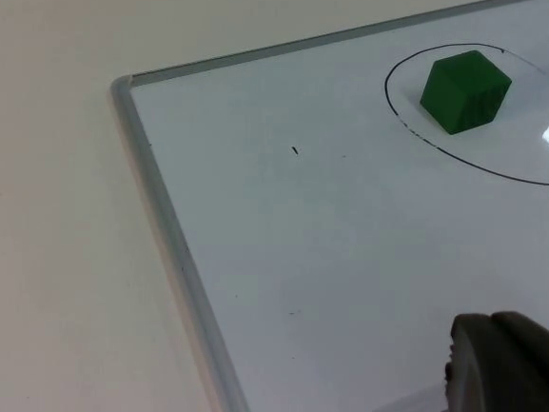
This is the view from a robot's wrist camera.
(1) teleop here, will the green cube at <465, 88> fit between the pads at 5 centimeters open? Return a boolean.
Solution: false
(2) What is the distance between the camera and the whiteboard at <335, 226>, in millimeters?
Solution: Roughly 471 millimeters from the viewpoint.
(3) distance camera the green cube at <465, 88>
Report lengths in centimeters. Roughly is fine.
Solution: 51 centimeters or so.
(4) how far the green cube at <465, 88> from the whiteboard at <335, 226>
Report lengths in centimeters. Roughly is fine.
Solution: roughly 17 centimeters
